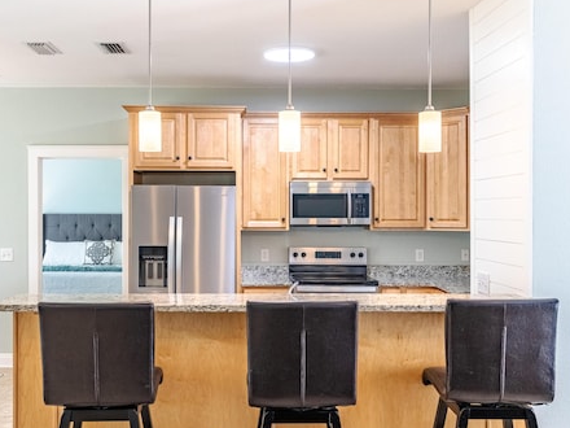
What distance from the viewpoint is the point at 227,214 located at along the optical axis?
14.6 feet

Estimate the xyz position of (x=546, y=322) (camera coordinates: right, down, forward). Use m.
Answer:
(0.96, 0.40, 2.19)

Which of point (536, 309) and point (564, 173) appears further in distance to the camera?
point (564, 173)

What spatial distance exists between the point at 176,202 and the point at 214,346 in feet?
6.49

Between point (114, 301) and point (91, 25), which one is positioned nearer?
point (114, 301)

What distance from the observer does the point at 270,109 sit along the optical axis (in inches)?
201

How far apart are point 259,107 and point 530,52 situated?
2828mm

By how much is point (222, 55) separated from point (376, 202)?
1748 mm

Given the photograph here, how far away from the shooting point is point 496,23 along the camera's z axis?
295 cm

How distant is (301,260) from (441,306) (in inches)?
108

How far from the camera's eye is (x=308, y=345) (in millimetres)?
2146

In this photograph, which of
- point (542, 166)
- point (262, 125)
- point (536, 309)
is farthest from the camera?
point (262, 125)

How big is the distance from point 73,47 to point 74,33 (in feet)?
1.07

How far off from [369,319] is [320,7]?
1.67m

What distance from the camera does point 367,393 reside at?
2649 millimetres

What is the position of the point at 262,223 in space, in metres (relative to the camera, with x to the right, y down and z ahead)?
(-0.19, 0.08, 4.83)

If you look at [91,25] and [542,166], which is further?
[91,25]

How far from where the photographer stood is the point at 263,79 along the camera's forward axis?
4843 mm

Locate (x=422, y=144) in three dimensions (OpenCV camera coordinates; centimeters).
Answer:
(60, -30, 261)

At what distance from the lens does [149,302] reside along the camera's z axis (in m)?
2.13

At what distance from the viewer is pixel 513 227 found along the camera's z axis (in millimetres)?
2734

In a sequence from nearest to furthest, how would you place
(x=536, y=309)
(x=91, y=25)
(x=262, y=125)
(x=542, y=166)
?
1. (x=536, y=309)
2. (x=542, y=166)
3. (x=91, y=25)
4. (x=262, y=125)

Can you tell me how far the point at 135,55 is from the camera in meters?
4.04
